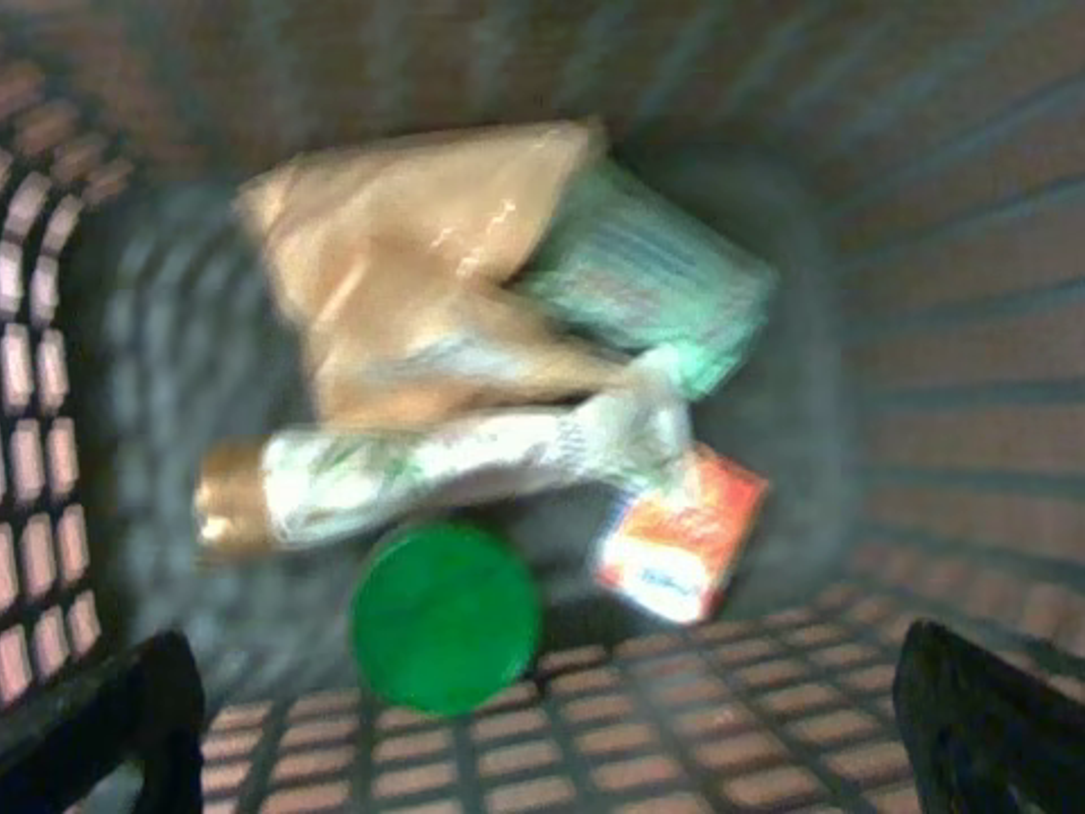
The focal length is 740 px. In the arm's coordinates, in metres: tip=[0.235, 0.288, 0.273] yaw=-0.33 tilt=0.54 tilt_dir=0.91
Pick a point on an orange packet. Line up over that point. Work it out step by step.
Orange packet: at (670, 546)
Where the gripper would land: (454, 520)
Error right in the image: about 0.101 m
Error up in the image: about -0.017 m
Image right, in the arm's axes = (cos(yaw), sin(yaw)) = (cos(-0.33), sin(-0.33)) = (0.946, -0.324)
Image up, in the arm's axes = (-sin(yaw), cos(yaw)) = (0.324, 0.946)
Move = error right * image right + error up * image up = 0.101 * (0.946, -0.324) + (-0.017) * (0.324, 0.946) = (0.090, -0.049) m
Target = tip + move = (0.235, 0.288) + (0.090, -0.049) = (0.325, 0.239) m
Distance to move = sqrt(0.090^2 + (-0.049)^2) = 0.102 m
Already lined up (within 0.02 m)? 0.102 >= 0.02, so no
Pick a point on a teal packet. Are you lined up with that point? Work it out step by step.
Teal packet: at (638, 274)
Where the gripper would land: (454, 520)
Error right in the image: about 0.081 m
Error up in the image: about 0.105 m
Image right, in the arm's axes = (cos(yaw), sin(yaw)) = (cos(-0.33), sin(-0.33)) = (0.946, -0.324)
Image up, in the arm's axes = (-sin(yaw), cos(yaw)) = (0.324, 0.946)
Move = error right * image right + error up * image up = 0.081 * (0.946, -0.324) + 0.105 * (0.324, 0.946) = (0.111, 0.073) m
Target = tip + move = (0.235, 0.288) + (0.111, 0.073) = (0.346, 0.361) m
Distance to move = sqrt(0.111^2 + 0.073^2) = 0.133 m
Lined up (within 0.02 m)? 0.133 >= 0.02, so no
